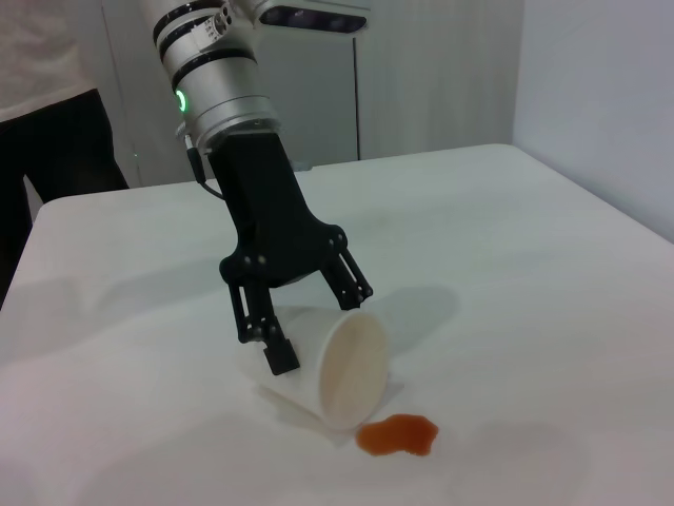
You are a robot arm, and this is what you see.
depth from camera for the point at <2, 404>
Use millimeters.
From the lens, the point at <2, 404> is about 432 millimeters away.

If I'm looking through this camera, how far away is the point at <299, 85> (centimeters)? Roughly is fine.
The point at <299, 85> appears at a camera distance of 205 centimeters.

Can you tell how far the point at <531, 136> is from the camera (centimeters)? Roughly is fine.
From the lens, the point at <531, 136> is about 85 centimeters away.

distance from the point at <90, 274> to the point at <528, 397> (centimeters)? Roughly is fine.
The straight-line distance between the point at <90, 274> and the point at <528, 397> is 40 centimeters.

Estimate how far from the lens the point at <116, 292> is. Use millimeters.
The depth of the point at <116, 292> is 557 millimeters.

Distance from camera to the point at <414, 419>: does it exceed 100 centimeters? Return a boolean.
false

